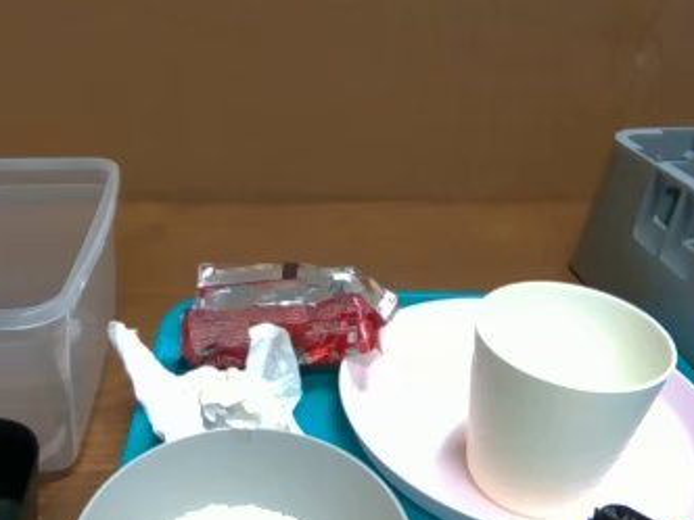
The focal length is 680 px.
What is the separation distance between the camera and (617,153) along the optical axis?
49.2cm

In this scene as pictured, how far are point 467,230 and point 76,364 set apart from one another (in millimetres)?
381

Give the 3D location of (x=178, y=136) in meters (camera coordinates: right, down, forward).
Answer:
(-0.148, -0.108, 0.588)

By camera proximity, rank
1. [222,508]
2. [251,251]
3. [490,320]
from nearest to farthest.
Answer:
[222,508]
[490,320]
[251,251]

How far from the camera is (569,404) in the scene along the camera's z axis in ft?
0.855

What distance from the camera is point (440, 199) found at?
648 millimetres

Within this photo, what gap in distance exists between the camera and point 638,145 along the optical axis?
504 millimetres

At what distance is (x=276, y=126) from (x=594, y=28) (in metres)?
0.274

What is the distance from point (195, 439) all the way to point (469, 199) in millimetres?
437

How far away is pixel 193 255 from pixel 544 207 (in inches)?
12.79

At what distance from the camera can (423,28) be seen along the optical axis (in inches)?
22.62

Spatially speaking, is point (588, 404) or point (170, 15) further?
point (170, 15)

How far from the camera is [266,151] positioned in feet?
1.987

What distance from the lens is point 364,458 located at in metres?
0.335

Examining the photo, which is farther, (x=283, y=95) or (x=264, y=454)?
(x=283, y=95)

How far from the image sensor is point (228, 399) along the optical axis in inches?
12.62

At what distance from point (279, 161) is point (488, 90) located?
0.620 feet

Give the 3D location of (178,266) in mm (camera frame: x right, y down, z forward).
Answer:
(-128, 5, 503)

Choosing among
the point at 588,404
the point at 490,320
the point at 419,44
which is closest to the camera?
the point at 588,404

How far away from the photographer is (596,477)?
292 millimetres

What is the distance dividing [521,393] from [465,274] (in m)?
0.259

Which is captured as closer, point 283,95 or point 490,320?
point 490,320

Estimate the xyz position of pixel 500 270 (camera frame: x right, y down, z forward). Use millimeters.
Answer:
(114, 8, 530)
